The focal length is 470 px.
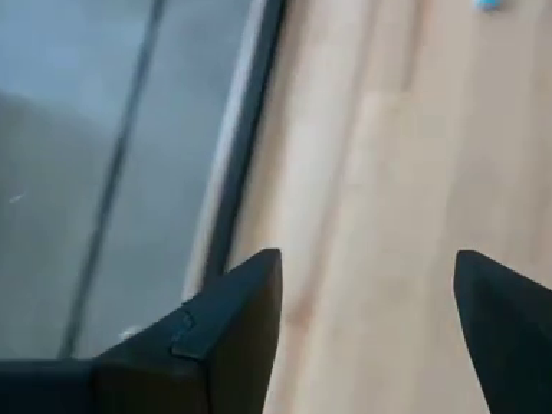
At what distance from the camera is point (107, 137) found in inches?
78.47

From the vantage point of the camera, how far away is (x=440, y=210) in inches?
13.36

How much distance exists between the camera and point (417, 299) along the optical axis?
33.8 cm

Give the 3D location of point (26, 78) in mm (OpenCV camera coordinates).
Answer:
(-1214, -635, 2425)

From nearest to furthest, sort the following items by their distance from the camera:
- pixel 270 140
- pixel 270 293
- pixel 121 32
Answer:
pixel 270 293 → pixel 270 140 → pixel 121 32

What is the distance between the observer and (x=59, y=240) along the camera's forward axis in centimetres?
203.4

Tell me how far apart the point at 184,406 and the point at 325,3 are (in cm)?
43.6

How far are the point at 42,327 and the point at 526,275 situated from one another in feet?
6.775

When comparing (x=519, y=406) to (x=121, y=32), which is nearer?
(x=519, y=406)

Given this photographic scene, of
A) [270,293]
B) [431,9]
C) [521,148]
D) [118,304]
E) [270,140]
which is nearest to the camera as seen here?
[270,293]

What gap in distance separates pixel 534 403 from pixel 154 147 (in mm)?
1836

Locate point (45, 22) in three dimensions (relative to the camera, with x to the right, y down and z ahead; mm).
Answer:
(-1137, -922, 2433)

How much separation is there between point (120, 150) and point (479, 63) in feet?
5.810

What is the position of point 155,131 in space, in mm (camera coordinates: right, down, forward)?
(-451, -290, 1839)

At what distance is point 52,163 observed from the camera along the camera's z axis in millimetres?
2162

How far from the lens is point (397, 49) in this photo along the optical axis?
382 millimetres

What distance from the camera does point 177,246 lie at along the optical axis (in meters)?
1.667

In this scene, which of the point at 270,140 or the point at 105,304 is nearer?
the point at 270,140

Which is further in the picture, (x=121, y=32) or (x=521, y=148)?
(x=121, y=32)

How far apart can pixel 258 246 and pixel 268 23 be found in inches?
8.47

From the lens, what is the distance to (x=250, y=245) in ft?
1.411

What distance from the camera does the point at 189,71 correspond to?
70.91 inches

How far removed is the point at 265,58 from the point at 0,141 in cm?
238.9
